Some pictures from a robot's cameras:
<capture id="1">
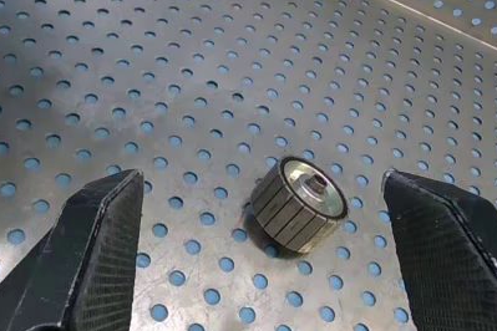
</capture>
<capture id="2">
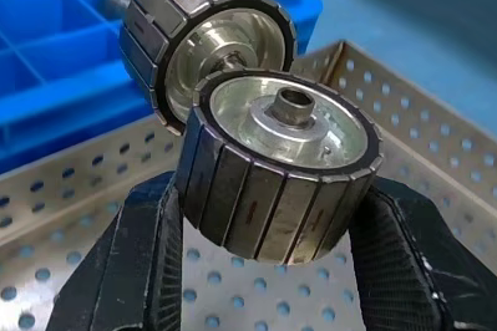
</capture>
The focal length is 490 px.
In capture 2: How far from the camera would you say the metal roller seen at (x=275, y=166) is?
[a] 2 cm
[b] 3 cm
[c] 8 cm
[c] 8 cm
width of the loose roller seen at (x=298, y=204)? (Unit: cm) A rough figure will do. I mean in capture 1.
3 cm
